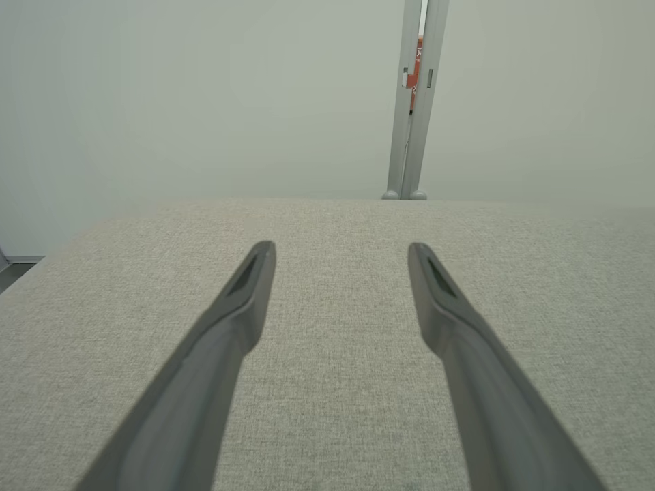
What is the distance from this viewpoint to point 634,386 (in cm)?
20.2

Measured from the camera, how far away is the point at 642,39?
0.593 m

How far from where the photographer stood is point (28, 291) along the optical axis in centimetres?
30.1

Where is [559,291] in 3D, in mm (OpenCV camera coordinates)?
(195, 39, 274)

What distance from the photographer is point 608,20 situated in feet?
1.892

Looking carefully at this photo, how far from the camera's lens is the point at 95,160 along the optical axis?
706 mm

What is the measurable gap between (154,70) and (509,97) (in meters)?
0.701

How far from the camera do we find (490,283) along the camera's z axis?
0.927 ft

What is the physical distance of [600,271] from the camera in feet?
0.974

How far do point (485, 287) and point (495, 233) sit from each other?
0.346 feet

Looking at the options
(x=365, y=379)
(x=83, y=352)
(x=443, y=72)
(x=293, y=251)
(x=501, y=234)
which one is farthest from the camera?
(x=443, y=72)

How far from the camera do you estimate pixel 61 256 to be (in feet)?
1.153

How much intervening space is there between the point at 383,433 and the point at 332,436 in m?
0.028

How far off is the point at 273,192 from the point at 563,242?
57.2 cm

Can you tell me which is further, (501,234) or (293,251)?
(501,234)

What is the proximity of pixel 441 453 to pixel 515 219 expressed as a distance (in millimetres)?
303

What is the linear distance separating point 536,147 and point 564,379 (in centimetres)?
66.5

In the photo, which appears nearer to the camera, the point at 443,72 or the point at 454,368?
the point at 454,368

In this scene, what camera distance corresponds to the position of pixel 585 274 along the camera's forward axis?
293mm

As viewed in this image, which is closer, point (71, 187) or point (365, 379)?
point (365, 379)

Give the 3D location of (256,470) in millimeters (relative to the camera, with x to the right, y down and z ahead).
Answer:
(-37, 116, 172)

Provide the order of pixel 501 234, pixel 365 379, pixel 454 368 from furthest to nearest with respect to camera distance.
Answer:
pixel 501 234 > pixel 365 379 > pixel 454 368

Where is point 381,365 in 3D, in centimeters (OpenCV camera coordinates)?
(3.6, 7.8, 21.9)
